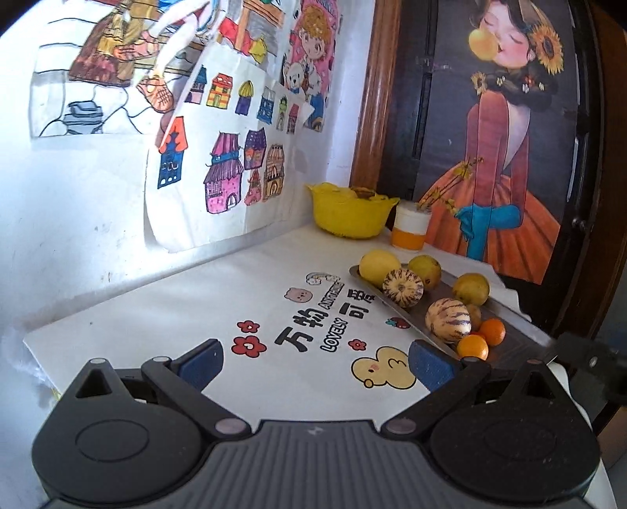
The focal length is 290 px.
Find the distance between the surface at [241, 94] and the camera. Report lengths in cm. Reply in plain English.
From the viewpoint of this photo, the surface at [241, 94] is 32.7 centimeters away.
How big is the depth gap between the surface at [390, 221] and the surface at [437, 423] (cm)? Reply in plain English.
Relative to the camera, the surface at [390, 221] is deeper than the surface at [437, 423] by 69.5 centimeters.
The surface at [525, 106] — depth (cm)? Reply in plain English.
The camera is separated from the surface at [525, 106] by 67.7 centimeters.
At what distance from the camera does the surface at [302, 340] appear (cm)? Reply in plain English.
The range from the camera to the surface at [302, 340] is 27.0 centimeters.
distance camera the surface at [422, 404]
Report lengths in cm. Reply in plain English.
From the lens, the surface at [422, 404] is about 6.8 centimeters away.
